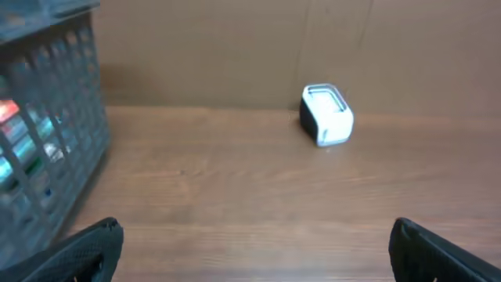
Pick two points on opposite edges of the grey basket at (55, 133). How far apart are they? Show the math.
Real size ≈ 25.5 cm
Edges: (54, 23), (54, 237)
Size in the image = 237 − 23 = 214 px
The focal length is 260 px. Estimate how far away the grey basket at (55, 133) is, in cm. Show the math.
Depth = focal length × real size ÷ size in the image = 260 × 25.5 ÷ 214 = 31.0 cm
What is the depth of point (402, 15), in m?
0.586
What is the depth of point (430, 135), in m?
0.648
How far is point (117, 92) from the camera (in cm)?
68.5
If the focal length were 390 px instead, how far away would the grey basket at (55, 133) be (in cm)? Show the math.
Depth = focal length × real size ÷ size in the image = 390 × 25.5 ÷ 214 = 46.5 cm
